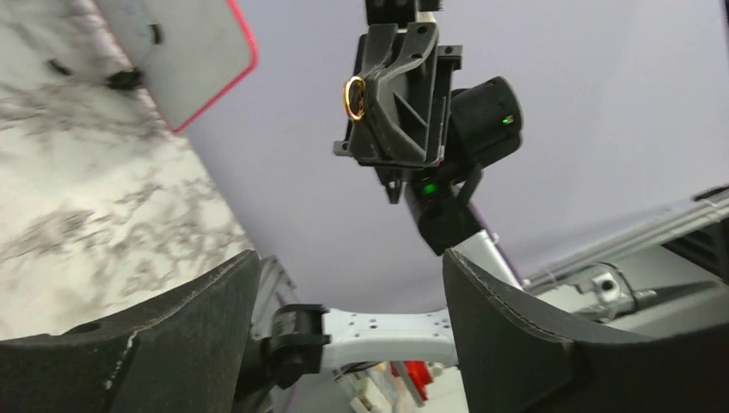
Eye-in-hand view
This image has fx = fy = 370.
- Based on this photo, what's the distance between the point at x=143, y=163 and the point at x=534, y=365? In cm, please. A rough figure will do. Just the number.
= 59
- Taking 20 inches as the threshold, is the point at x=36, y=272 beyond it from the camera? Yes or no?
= no
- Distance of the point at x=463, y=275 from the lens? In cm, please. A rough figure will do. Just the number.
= 12
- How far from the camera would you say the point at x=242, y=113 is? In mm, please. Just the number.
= 704
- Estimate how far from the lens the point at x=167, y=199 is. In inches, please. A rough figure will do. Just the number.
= 22
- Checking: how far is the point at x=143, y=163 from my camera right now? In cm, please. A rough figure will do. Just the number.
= 53
